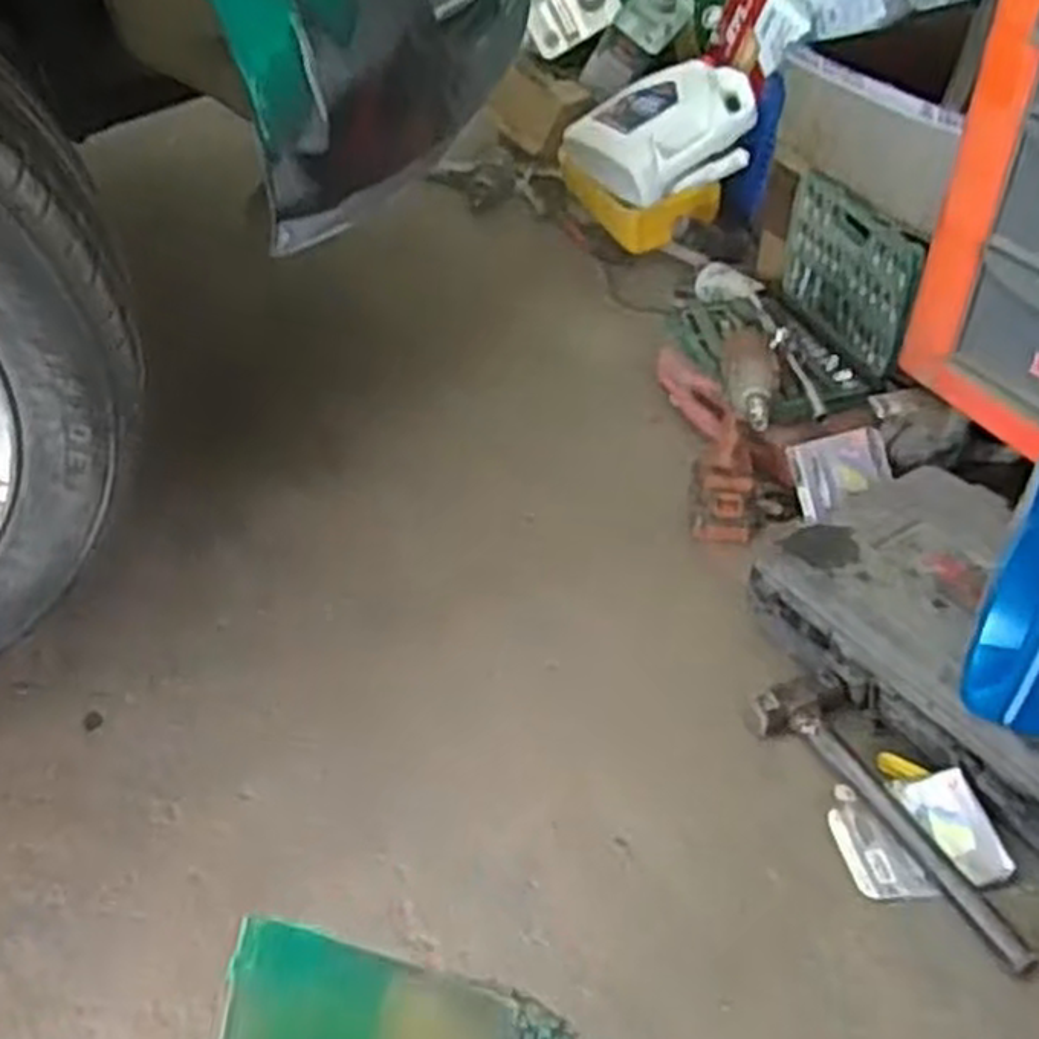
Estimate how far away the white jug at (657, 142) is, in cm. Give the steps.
Opposite edges: (561, 157), (750, 87)
Real size: about 32.9 cm
Size in pixels = sqrt((750 - 561)^2 + (157 - 87)^2) = 202 px
Focal length: about 1090 px
Distance from the camera = focal length * real size / size in pixels = 1090 * 32.9 / 202 = 177.5 cm
